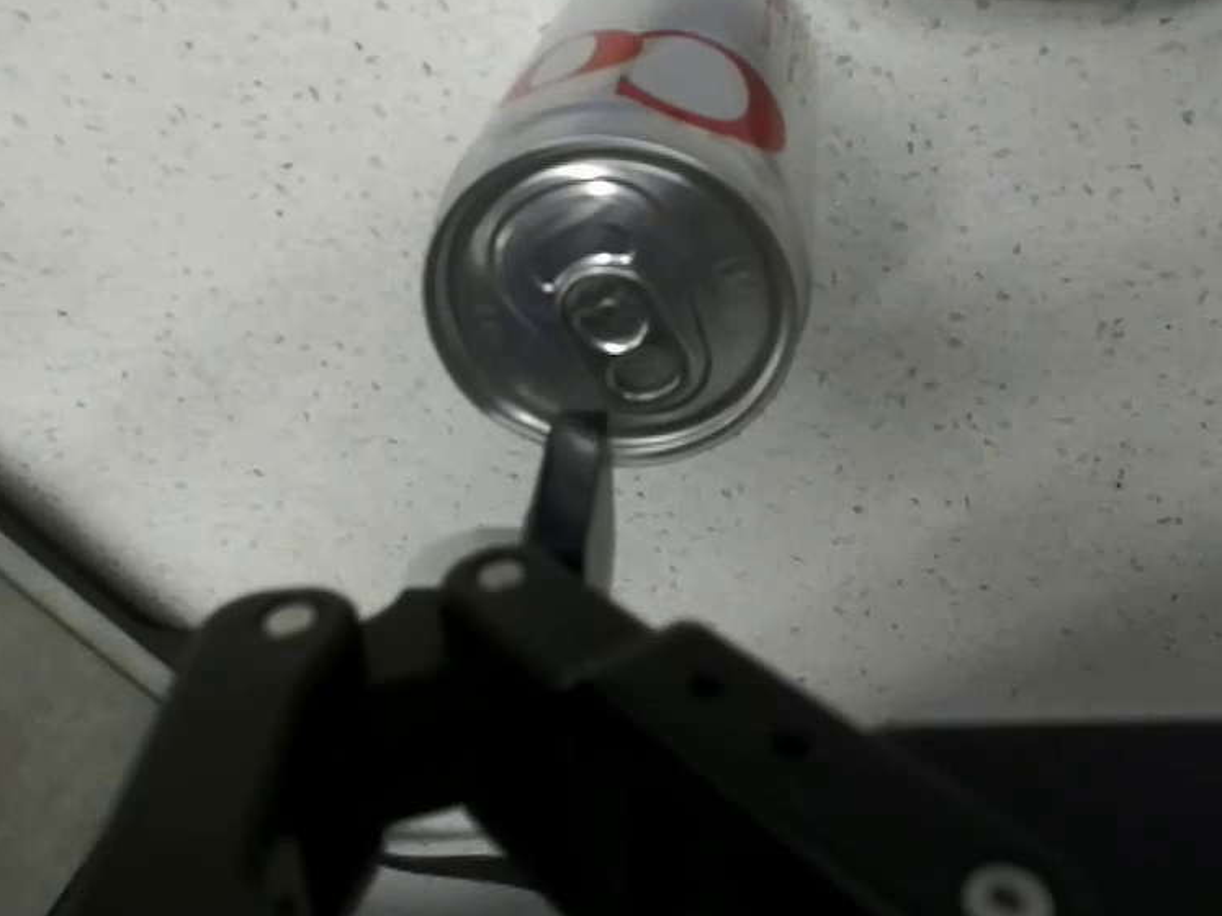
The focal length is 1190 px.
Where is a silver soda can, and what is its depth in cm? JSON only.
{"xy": [614, 278], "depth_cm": 16.5}
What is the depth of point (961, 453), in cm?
30.7
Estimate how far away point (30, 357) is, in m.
0.315
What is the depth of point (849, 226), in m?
0.276
